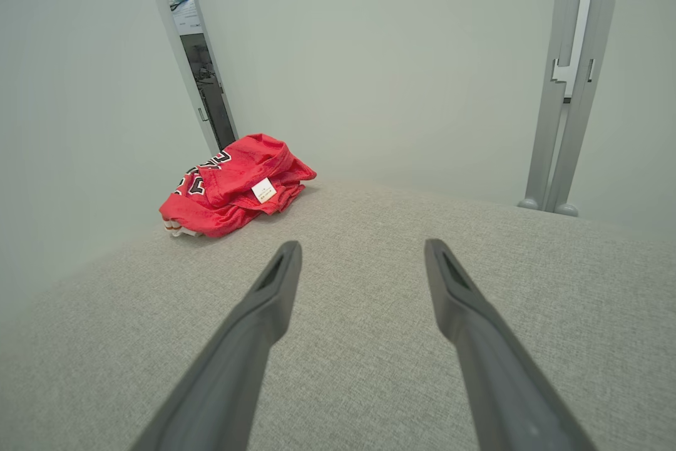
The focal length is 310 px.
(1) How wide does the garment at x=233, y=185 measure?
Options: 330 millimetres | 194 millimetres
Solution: 194 millimetres
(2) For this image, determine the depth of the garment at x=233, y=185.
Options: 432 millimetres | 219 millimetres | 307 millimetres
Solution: 432 millimetres
